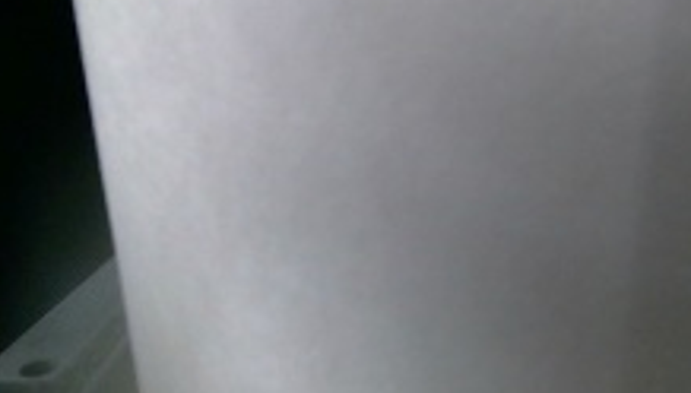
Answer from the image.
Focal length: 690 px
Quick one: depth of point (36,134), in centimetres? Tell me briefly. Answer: Roughly 114.0 cm.
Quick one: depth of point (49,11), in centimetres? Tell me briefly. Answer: Roughly 111.9 cm.
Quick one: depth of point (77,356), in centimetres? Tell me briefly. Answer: Roughly 7.0 cm.
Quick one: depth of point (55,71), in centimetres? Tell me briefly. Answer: Roughly 114.3 cm.
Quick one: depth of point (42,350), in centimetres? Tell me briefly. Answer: Roughly 7.1 cm.
